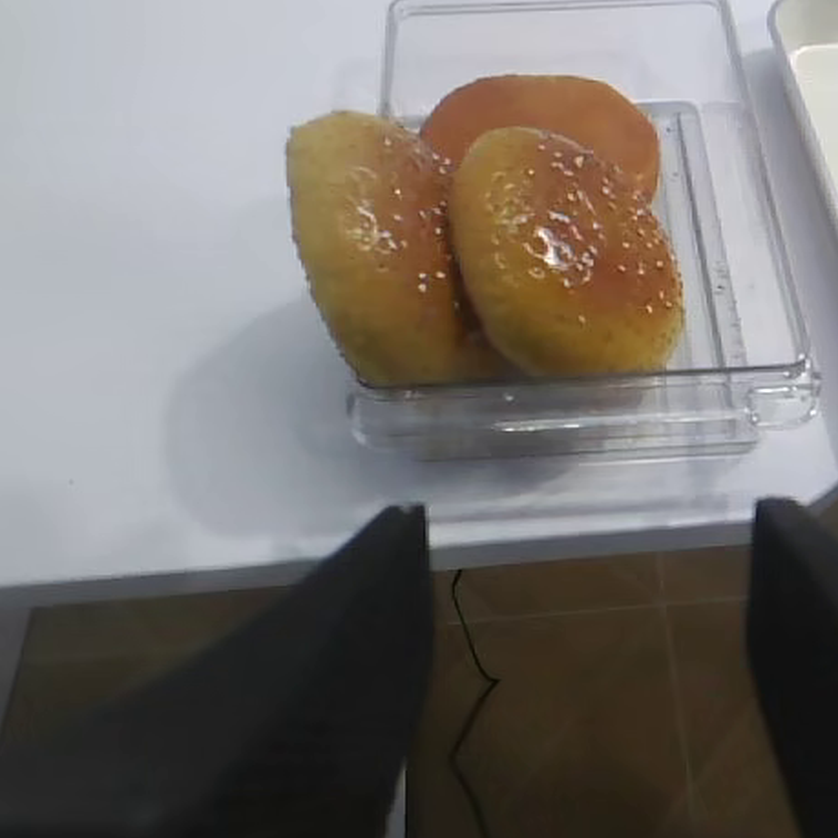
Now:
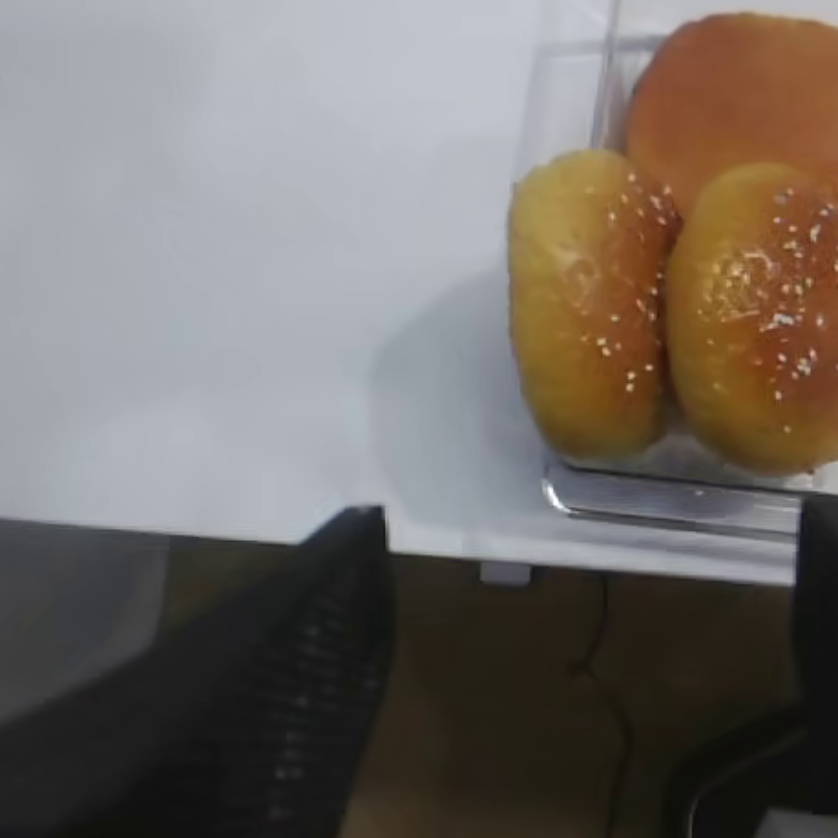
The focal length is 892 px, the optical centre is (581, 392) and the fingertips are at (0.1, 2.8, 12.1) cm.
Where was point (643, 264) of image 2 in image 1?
[424, 187]
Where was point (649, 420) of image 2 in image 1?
[450, 339]
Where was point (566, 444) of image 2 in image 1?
[363, 350]
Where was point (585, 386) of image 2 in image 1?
[374, 278]
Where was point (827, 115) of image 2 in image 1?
[591, 136]
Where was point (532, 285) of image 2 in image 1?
[310, 189]
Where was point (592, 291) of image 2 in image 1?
[371, 191]
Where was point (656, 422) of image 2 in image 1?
[458, 345]
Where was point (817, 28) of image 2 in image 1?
[573, 80]
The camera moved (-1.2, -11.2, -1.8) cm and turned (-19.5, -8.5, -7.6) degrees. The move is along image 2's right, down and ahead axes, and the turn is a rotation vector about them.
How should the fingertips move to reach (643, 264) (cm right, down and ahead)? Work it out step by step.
Same point in image 1: (424, 187)
Lens distortion: small
Without the rotation = (424, 187) rotated by (19.5, 8.5, 7.6) degrees = (600, -183)
Shift in y = -183 - 264 = -447 px
Pixels from centre = -183 - 392 = -575 px
Depth = (focal length * move down - pixels from centre * move ahead) / shift = (892 * (-11.2) - (-575) * (-1.8)) / (-447) = (-9990.4 - 1035) / (-447) = -11025.4 / (-447) = 24.7 cm
Right of the camera = (x - centre x) * depth / focal length = (643 - 581) * 24.7 / 892 = 1.7 cm
Down from the camera = (y - centre y) * depth / focal length = (264 - 392) * 24.7 / 892 = -3.5 cm
From the fingertips = (right, down, depth) - fingertips = (1.7, -3.5, 24.7) - (0.1, 2.8, 12.1) = (1.6, -6.3, 12.6) cm
Would the fingertips close on that exact spot? no
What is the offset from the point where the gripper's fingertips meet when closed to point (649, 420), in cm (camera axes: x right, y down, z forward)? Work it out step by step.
Same point in image 1: (450, 339)
Lens distortion: small
Without the rotation = (450, 339) rotated by (19.5, 8.5, 7.6) degrees = (609, 8)
Shift in y = 8 - 420 = -412 px
Pixels from centre = 8 - 392 = -384 px
Depth = (focal length * move down - pixels from centre * move ahead) / shift = (892 * (-11.2) - (-384) * (-1.8)) / (-412) = (-9990.4 - 691.2) / (-412) = -10681.6 / (-412) = 25.9 cm
Right of the camera = (x - centre x) * depth / focal length = (649 - 581) * 25.9 / 892 = 2.0 cm
Down from the camera = (y - centre y) * depth / focal length = (420 - 392) * 25.9 / 892 = 0.8 cm
From the fingertips = (right, down, depth) - fingertips = (2.0, 0.8, 25.9) - (0.1, 2.8, 12.1) = (1.9, -2.0, 13.8) cm
Would the fingertips close on that exact spot? no
